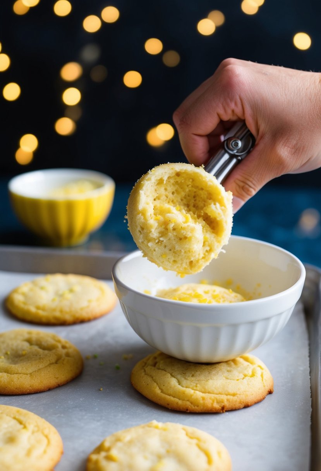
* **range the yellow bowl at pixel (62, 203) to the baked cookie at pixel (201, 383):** 0.307 m
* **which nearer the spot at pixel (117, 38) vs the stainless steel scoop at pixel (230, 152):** the stainless steel scoop at pixel (230, 152)
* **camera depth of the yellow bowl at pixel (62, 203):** 0.746 m
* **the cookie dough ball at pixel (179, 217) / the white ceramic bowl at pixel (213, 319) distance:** 0.062 m
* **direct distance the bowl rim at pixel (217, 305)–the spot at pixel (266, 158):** 0.109 m
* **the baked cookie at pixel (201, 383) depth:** 0.486 m
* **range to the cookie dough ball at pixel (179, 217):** 0.472 m
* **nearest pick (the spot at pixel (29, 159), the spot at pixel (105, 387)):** the spot at pixel (105, 387)
